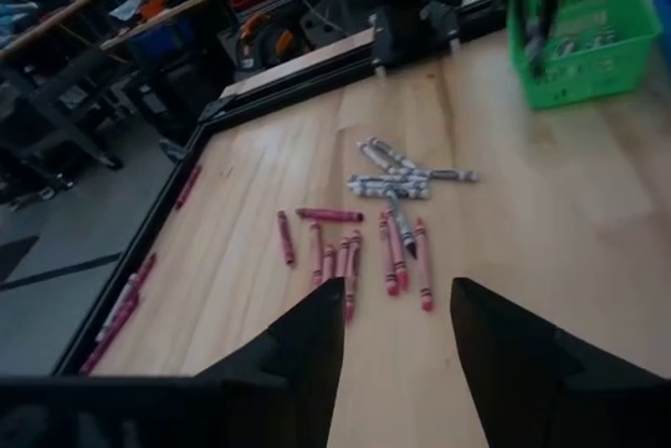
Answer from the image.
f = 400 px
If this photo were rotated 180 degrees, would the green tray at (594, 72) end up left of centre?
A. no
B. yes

B

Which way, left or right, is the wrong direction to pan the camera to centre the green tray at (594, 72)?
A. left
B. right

A

